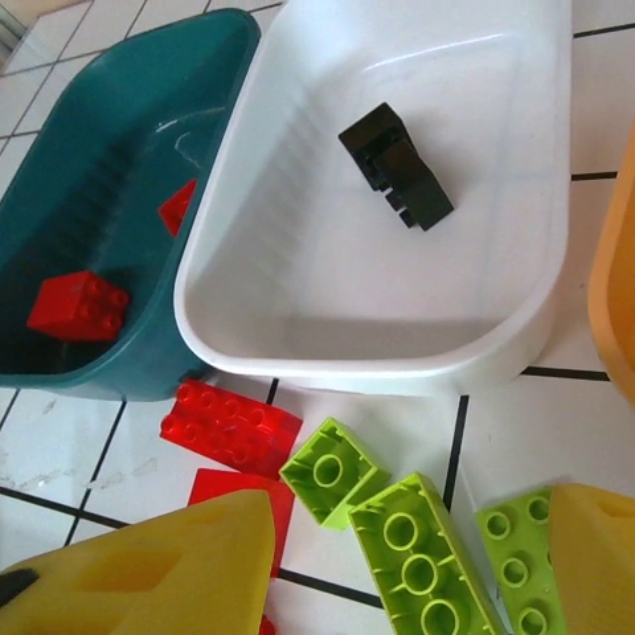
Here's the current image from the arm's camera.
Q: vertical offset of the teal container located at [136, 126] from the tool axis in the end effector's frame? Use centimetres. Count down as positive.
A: -3.2
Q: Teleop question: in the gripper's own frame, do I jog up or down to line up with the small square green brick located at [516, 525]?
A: down
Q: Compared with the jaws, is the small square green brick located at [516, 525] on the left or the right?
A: right
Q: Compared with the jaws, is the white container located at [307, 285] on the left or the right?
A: left
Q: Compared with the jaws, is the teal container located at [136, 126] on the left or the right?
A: left
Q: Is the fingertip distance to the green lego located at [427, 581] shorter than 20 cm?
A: Yep
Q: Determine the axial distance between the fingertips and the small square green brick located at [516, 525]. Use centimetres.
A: 6.7
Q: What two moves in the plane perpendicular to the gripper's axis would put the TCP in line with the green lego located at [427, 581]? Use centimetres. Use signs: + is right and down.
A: [0.9, 9.1]
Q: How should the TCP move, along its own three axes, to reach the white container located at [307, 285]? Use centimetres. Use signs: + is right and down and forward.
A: [-5.0, 3.5, 19.2]
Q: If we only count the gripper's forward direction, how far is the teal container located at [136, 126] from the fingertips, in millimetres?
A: 340
